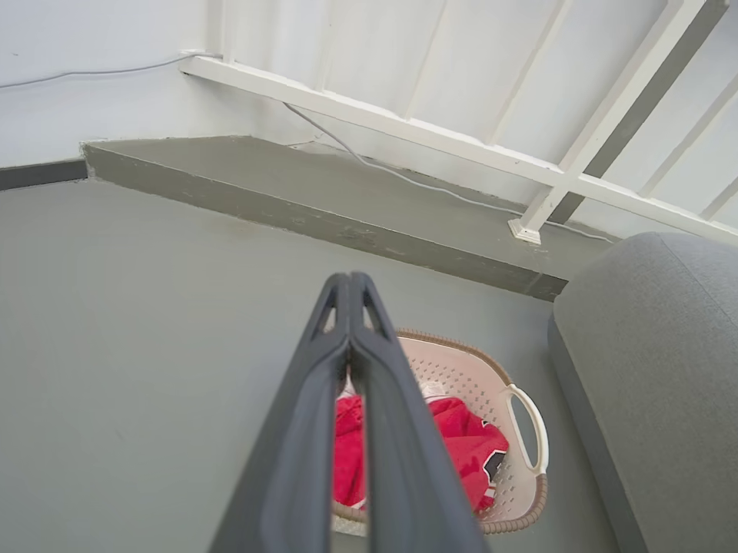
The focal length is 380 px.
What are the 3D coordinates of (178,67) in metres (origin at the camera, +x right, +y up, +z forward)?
(-0.377, 0.417, 0.692)

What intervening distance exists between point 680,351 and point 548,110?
65.7 cm

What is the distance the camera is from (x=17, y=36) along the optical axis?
0.496 meters

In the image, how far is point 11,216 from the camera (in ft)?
1.929

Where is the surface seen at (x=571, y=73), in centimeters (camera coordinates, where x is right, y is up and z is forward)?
(45.1, 45.5, 84.6)

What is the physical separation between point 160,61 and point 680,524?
1.031 metres

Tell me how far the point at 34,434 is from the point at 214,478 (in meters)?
0.217

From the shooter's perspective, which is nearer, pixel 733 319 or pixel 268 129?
pixel 733 319

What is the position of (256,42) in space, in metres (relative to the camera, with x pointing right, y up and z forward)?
(-0.241, 0.505, 0.764)

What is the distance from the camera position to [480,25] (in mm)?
770

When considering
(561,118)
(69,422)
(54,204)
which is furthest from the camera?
(561,118)

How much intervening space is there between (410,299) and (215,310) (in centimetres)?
37.7

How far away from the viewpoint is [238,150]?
33.22 inches

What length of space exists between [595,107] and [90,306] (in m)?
1.112

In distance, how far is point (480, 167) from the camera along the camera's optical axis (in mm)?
1077

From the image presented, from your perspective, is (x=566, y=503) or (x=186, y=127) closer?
(x=566, y=503)

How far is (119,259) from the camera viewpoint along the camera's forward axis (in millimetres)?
606

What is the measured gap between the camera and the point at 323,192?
0.825 meters

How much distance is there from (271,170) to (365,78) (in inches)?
12.60

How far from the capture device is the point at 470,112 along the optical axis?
870 millimetres

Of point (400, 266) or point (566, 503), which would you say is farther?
point (400, 266)

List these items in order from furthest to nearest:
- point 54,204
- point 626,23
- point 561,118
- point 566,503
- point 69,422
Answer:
point 561,118 → point 626,23 → point 54,204 → point 566,503 → point 69,422

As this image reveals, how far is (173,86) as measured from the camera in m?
0.711
